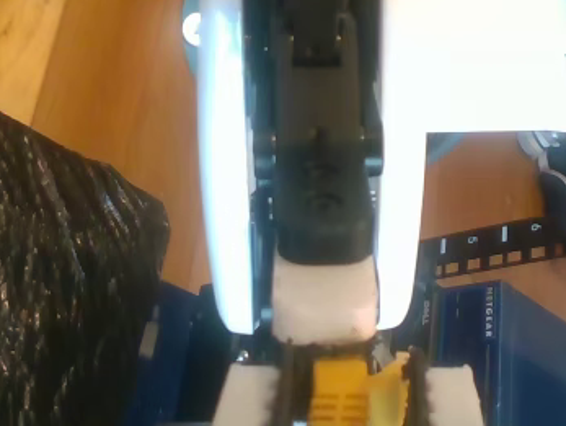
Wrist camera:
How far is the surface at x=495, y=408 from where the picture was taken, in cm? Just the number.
56.3
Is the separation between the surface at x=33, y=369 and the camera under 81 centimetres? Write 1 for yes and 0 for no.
1
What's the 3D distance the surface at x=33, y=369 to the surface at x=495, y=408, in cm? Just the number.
26.6
